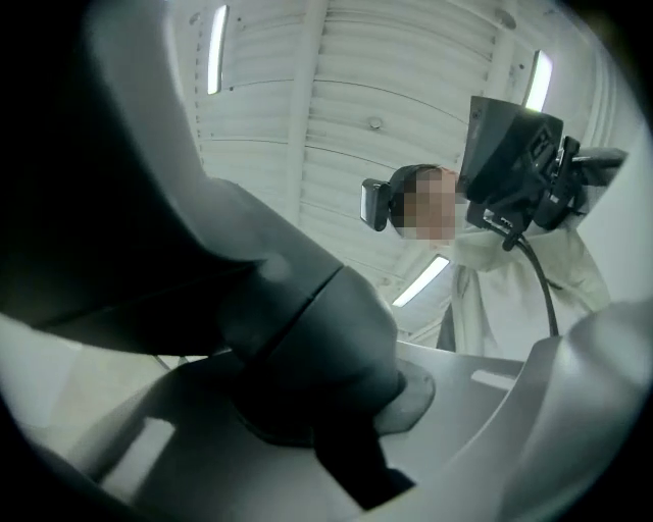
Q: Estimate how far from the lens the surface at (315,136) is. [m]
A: About 1.425 metres
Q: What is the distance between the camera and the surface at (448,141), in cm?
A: About 103.5 centimetres
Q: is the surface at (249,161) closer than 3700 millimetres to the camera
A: Yes
